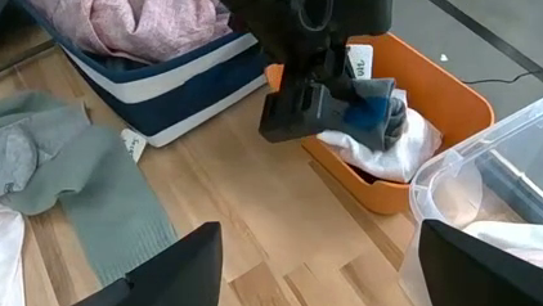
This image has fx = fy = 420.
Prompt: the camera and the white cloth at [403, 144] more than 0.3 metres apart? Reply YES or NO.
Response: YES

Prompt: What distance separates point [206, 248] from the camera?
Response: 0.088 metres

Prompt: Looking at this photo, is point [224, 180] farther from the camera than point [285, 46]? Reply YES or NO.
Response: YES

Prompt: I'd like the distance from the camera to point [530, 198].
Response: 0.379 metres

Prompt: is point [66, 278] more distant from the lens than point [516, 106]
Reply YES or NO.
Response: NO

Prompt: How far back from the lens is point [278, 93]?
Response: 0.324 metres

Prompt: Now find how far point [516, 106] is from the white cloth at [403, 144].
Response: 1.498 metres

